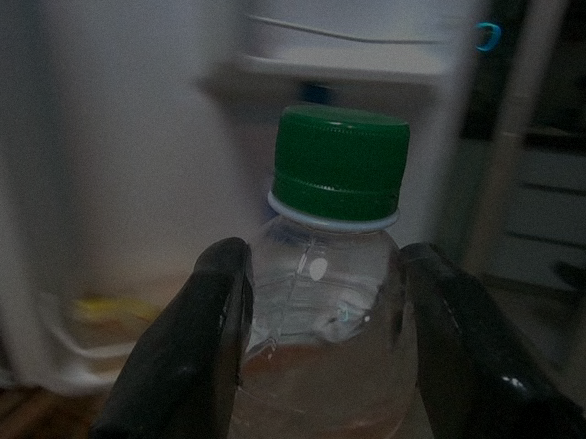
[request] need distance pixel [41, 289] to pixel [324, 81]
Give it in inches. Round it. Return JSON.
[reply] {"answer_in": 10}
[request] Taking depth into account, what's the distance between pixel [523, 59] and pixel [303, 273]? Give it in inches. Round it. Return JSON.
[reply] {"answer_in": 48}
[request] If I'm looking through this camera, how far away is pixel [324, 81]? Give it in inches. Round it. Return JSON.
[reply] {"answer_in": 10}
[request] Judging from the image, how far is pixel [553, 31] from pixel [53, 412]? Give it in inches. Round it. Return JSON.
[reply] {"answer_in": 55}
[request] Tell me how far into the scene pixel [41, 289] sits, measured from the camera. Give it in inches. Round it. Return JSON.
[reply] {"answer_in": 11}
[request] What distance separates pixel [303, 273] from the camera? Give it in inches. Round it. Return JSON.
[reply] {"answer_in": 3}
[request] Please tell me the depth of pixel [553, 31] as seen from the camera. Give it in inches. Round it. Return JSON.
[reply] {"answer_in": 42}
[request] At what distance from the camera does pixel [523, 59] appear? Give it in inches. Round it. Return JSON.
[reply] {"answer_in": 40}
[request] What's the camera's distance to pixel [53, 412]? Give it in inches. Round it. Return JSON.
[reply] {"answer_in": 13}
